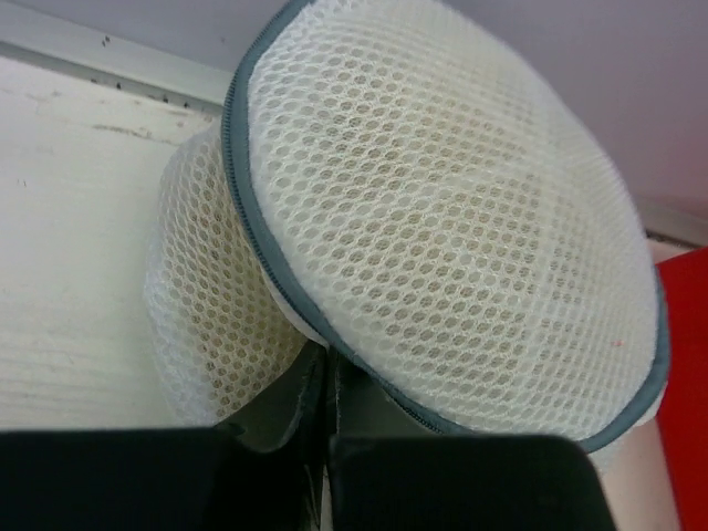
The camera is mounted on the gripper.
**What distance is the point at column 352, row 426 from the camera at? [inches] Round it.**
Around 3 inches.

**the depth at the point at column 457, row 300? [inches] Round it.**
Around 4 inches.

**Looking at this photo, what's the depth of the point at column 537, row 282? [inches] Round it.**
Around 4 inches.

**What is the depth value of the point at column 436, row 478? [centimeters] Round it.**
Around 3 centimeters.

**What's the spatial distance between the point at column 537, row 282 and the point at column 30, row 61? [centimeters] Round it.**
Around 22 centimeters.

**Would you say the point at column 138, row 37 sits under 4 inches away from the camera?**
Nope.

